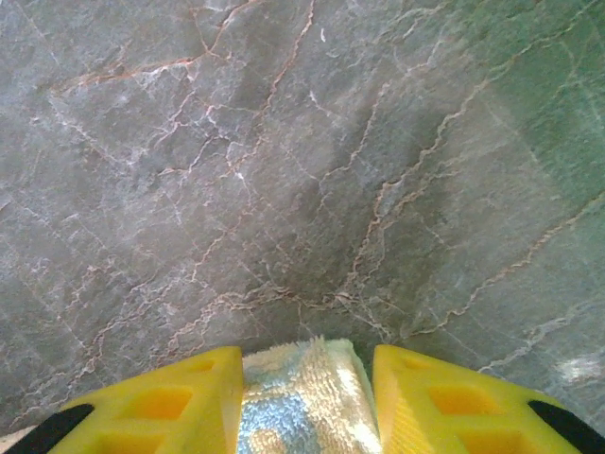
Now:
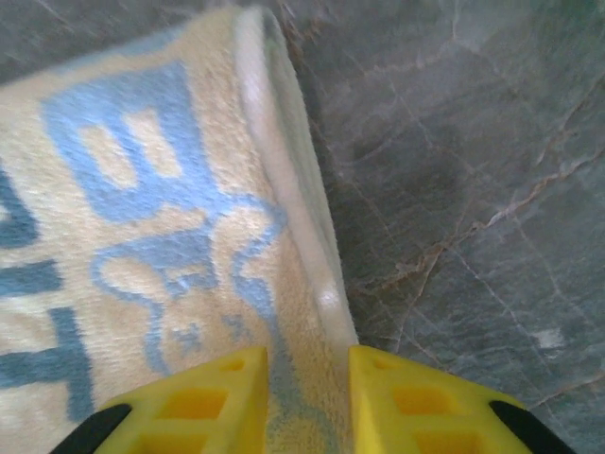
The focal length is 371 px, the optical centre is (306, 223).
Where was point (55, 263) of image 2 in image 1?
out of view
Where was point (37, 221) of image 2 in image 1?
out of view
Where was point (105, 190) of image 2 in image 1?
out of view
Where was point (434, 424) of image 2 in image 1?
on the gripper
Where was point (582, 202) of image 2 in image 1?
out of view
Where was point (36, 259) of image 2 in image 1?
out of view
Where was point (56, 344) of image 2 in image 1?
out of view
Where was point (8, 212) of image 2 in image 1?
out of view
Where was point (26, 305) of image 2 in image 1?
out of view
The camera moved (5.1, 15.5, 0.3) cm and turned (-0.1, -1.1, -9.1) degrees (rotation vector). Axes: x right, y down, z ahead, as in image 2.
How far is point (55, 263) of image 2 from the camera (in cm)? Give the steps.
In image 1: out of view, so can't triangulate
Depth ≈ 10.7 cm
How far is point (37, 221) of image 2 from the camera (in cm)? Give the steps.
In image 1: out of view, so can't triangulate
Depth ≈ 10.6 cm
